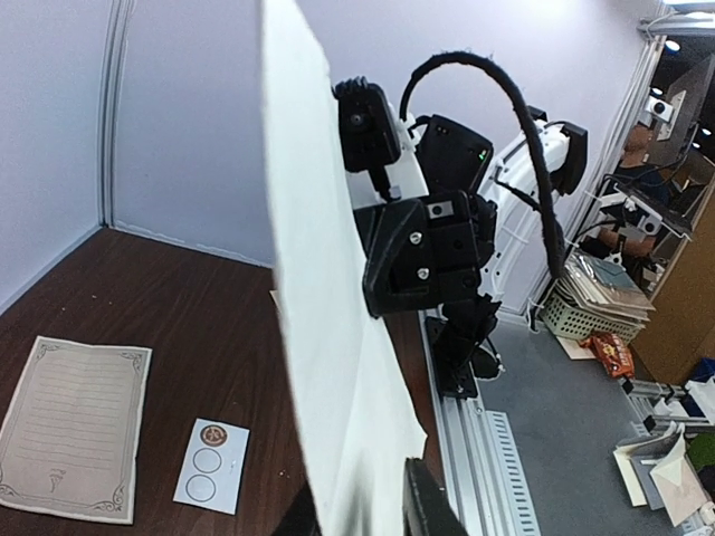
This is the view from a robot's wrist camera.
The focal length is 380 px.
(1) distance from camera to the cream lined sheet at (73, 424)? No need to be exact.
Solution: about 33 cm
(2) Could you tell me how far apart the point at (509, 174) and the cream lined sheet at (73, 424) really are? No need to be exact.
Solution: about 58 cm
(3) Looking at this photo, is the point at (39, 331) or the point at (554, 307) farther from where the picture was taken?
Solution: the point at (554, 307)
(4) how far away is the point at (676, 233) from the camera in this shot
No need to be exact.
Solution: about 54 cm
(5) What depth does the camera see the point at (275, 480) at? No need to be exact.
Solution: about 37 cm
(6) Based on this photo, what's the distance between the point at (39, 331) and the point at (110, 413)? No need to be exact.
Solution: about 20 cm
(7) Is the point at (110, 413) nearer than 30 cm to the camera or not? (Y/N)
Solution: N
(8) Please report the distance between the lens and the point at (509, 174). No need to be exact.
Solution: about 38 cm
